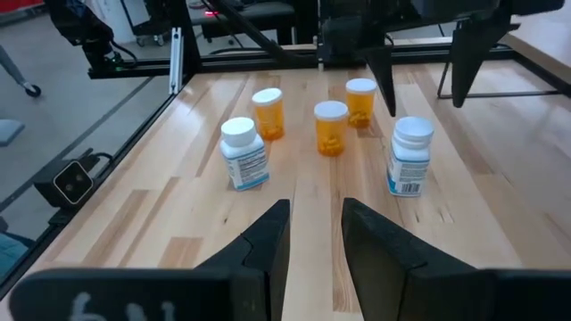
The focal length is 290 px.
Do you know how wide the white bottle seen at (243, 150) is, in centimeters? ~4.9 cm
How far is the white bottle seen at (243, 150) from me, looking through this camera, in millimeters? ~339 mm
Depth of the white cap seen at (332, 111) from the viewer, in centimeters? ~37.9 cm
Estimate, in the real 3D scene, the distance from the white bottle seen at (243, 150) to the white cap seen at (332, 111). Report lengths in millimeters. ~128 mm
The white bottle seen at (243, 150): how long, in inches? ~3.5 in
